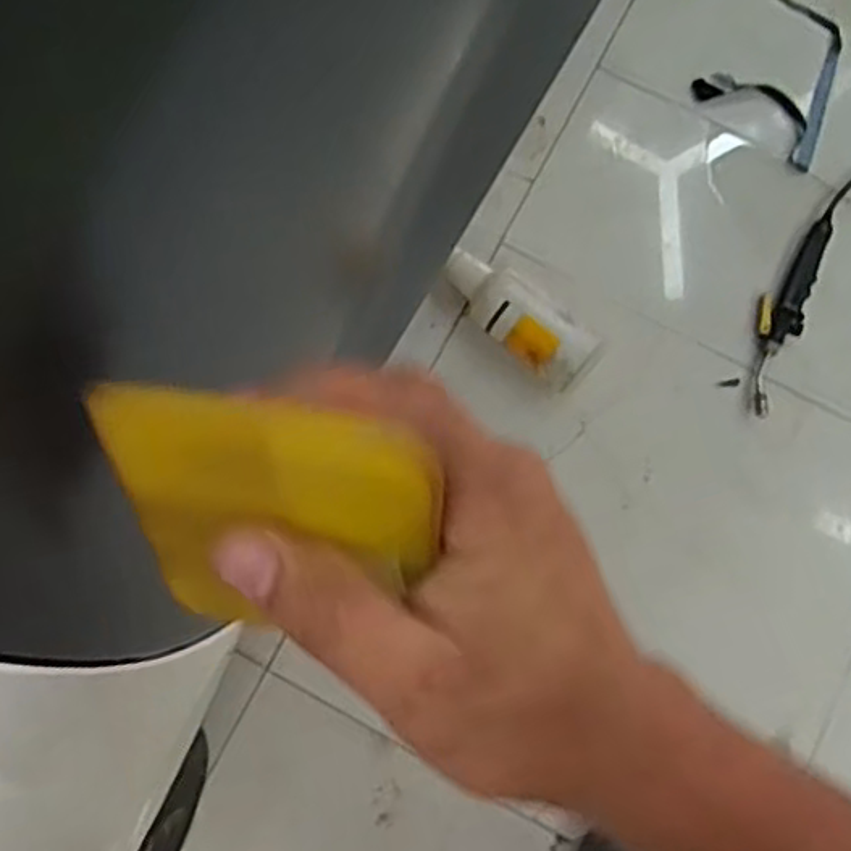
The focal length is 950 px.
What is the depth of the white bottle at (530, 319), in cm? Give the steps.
Endpoints: (448, 259), (583, 371)
True size ~ 21.6 cm
Size in the image = sqrt((583 - 448)**2 + (371 - 259)**2) = 175 px
Distance = focal length * true size / size in the image = 950 * 21.6 / 175 = 117.3 cm
